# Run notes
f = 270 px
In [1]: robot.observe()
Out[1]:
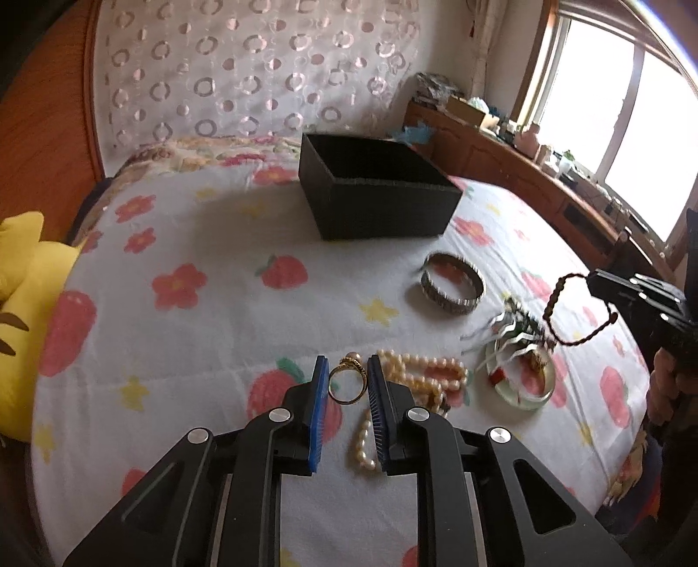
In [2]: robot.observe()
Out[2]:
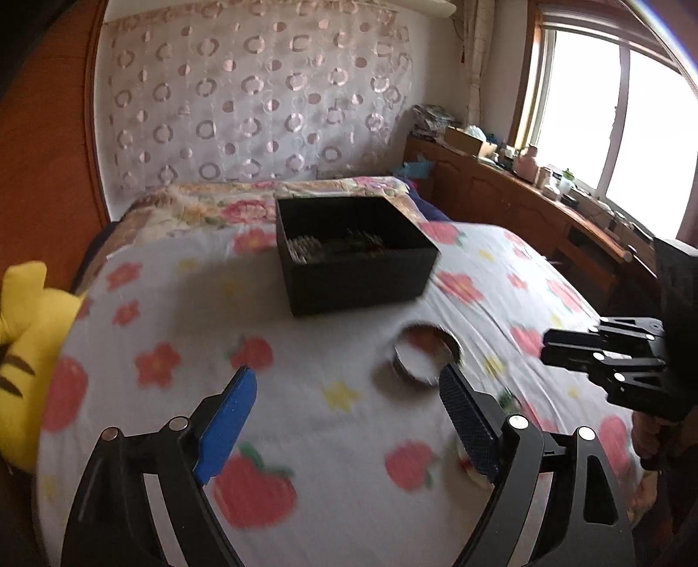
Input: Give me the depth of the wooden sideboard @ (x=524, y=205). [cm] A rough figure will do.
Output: Somewhere near 118 centimeters.
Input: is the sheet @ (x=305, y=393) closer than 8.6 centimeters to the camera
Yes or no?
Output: no
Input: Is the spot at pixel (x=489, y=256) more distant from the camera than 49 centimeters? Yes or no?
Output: no
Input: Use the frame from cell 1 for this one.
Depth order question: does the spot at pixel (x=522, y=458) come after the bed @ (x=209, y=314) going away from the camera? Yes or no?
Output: no
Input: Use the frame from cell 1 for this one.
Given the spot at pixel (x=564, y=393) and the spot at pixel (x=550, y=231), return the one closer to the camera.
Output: The closer one is the spot at pixel (x=564, y=393).
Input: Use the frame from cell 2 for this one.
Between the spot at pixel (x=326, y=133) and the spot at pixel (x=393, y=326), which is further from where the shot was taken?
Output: It would be the spot at pixel (x=326, y=133).
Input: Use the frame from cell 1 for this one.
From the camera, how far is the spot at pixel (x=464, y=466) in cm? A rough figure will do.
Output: It's 6 centimeters away.
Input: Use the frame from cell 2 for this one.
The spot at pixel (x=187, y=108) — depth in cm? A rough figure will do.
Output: Approximately 123 centimeters.
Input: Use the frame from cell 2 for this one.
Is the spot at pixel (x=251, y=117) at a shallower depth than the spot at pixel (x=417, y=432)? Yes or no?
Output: no
